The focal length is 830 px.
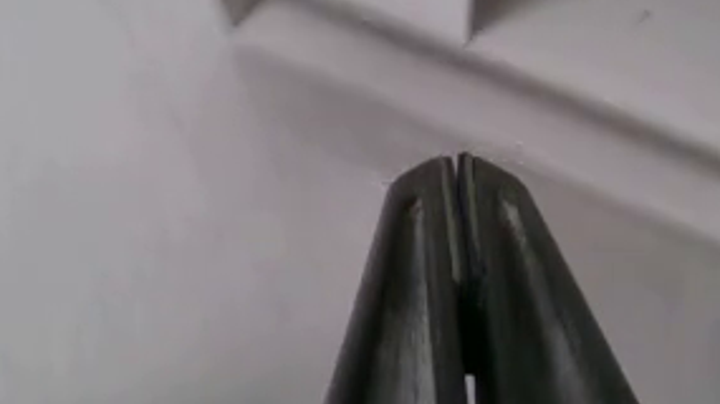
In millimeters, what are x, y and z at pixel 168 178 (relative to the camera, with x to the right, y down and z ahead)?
(-208, -26, 911)

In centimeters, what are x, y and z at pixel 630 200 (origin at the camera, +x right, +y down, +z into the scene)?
(27.8, -0.1, 83.8)

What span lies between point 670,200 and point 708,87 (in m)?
0.153

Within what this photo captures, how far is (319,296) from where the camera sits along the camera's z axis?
0.842 metres

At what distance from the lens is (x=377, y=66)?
900 mm

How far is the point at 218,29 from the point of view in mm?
976

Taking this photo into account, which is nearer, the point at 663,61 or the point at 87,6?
the point at 663,61

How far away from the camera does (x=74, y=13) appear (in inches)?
39.52

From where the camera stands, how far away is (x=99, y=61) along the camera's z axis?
38.40 inches

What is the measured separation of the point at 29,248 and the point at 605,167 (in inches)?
24.14

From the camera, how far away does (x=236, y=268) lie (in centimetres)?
86.2

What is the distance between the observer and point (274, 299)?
84.6 centimetres

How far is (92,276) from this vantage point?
87.4 centimetres

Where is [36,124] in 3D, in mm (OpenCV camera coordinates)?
(-365, -87, 951)

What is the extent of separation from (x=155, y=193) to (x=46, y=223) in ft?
0.396

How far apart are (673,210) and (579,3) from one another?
0.234 m

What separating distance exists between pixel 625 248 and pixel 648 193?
61 millimetres

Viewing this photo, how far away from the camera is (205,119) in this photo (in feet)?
3.061

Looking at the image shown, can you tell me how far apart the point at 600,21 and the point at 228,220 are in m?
0.425
